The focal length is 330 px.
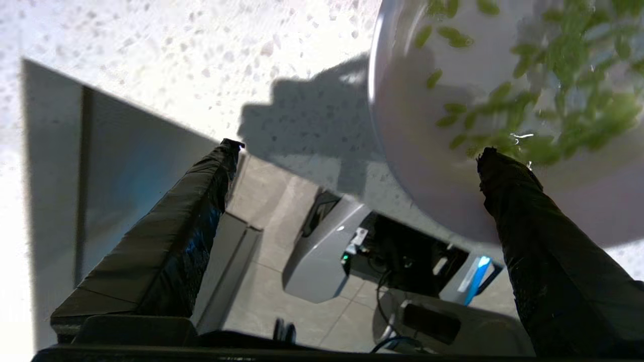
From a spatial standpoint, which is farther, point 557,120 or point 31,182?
point 31,182

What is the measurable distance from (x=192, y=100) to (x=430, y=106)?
0.379ft

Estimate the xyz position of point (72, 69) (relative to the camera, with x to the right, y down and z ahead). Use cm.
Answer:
(-12.6, -5.8, 16.2)

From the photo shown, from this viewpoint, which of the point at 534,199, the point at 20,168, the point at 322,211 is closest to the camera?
the point at 534,199

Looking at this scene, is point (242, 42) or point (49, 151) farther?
point (49, 151)

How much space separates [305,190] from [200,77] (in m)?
1.107

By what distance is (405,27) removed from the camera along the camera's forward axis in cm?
13.2

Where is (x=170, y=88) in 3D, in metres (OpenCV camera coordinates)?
(-0.076, -0.048, 0.162)

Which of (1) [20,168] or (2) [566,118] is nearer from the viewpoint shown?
(2) [566,118]

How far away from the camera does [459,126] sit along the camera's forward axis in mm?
149

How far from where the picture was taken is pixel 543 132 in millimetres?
143

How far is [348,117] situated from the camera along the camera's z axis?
15.6 cm

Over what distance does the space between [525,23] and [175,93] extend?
0.518 ft

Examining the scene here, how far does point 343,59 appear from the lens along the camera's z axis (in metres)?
0.144

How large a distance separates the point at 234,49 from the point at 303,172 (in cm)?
6.8

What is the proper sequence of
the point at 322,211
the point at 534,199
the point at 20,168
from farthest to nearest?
the point at 322,211 > the point at 20,168 > the point at 534,199

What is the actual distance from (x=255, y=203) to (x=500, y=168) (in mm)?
1244

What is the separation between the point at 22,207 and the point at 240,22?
187 mm

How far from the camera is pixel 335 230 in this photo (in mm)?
1023

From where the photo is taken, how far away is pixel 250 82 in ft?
0.508

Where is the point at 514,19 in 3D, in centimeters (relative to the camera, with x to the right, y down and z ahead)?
(7.5, -6.4, 12.6)

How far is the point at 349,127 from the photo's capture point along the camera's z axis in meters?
0.158

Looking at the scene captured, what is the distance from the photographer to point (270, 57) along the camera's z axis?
148mm
